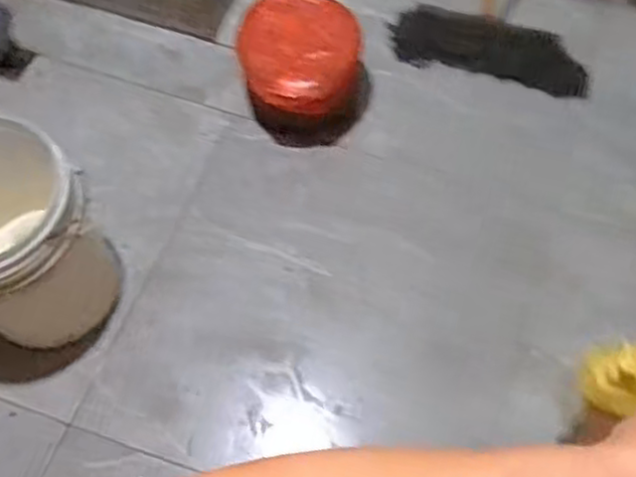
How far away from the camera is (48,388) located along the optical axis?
5.083ft

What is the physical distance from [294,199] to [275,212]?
60 mm

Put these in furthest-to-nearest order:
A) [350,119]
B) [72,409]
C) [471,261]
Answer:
[350,119], [471,261], [72,409]

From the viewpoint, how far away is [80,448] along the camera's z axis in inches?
59.12

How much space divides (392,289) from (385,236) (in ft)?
0.463

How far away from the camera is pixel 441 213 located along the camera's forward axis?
1.745 meters

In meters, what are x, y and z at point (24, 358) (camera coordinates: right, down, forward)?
(-0.736, 0.302, 1.854)

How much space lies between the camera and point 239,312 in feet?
5.256

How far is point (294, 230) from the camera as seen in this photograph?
1706mm

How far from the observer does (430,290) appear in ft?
5.460

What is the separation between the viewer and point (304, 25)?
1.762 metres

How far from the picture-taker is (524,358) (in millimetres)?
1588

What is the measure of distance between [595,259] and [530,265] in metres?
0.157

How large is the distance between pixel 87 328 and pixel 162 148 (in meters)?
0.486

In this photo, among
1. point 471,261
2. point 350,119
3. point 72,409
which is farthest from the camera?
point 350,119

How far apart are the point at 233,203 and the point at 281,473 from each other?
4.614 feet

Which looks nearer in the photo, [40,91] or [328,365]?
[328,365]

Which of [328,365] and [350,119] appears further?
[350,119]

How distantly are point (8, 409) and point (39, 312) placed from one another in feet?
0.736

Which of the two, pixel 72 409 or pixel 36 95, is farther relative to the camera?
pixel 36 95

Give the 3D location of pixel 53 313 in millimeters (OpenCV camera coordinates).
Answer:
(-597, 170, 1663)

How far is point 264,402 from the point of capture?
1.516m

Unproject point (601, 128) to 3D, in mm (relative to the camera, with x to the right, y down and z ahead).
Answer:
(717, -278, 1731)
